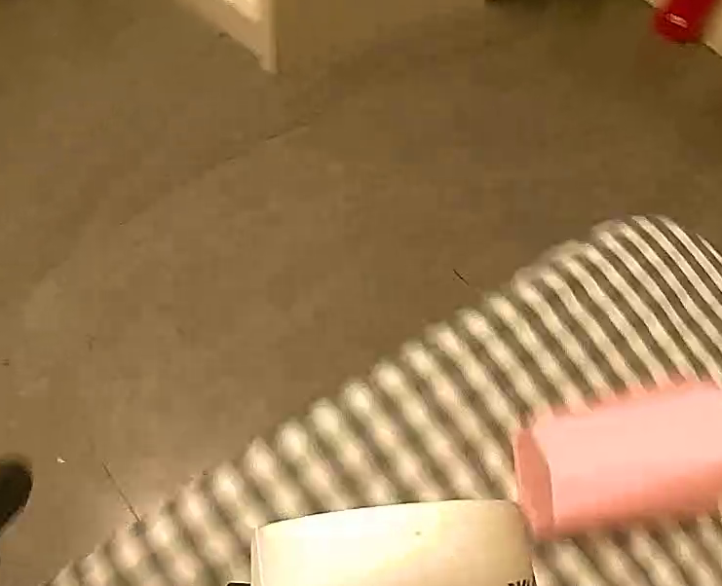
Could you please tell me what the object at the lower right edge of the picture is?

It is a smooth, pink, block-like object lying on striped fabric.

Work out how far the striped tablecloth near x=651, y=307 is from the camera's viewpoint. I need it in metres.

0.319

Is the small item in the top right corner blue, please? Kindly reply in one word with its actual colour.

Red

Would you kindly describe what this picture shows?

The picture looks down at a striped cloth with a pink object and a whitish rounded object on or above it, with a plain brownish-grey floor beyond.

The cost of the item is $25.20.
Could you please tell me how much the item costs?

The item costs $25.20.

